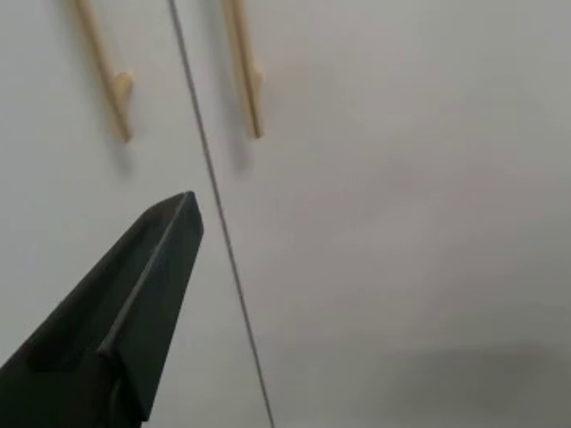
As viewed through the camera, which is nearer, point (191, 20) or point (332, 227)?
point (191, 20)

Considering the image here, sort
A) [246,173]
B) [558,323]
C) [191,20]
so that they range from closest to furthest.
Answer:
[191,20], [246,173], [558,323]

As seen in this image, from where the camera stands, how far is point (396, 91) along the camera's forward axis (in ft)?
1.06

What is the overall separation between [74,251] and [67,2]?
0.20 meters

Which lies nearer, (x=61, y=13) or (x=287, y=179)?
(x=61, y=13)

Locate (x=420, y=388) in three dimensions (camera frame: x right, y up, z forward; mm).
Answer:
(152, -195, 572)

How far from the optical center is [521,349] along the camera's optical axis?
511 millimetres

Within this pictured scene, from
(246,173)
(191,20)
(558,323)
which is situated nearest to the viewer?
(191,20)

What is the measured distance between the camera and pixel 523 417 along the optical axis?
24.16 inches

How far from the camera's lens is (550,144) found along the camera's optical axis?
1.119 ft

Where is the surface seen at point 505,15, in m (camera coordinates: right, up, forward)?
(0.124, 0.113, 0.286)

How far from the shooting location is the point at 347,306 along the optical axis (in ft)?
1.55

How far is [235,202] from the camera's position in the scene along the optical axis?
392mm

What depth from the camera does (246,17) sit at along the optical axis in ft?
0.98

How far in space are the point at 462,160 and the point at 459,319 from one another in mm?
190

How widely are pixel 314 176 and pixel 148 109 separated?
0.12 metres

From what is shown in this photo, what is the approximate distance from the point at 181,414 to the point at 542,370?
41.0 cm

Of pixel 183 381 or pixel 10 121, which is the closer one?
pixel 10 121

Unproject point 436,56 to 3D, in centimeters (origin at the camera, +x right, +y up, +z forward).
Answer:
(9.0, 9.4, 30.6)

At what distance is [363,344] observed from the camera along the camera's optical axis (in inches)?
20.17

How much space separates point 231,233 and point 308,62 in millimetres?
154

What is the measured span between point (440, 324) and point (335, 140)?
0.23 metres

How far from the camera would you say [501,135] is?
0.34 m
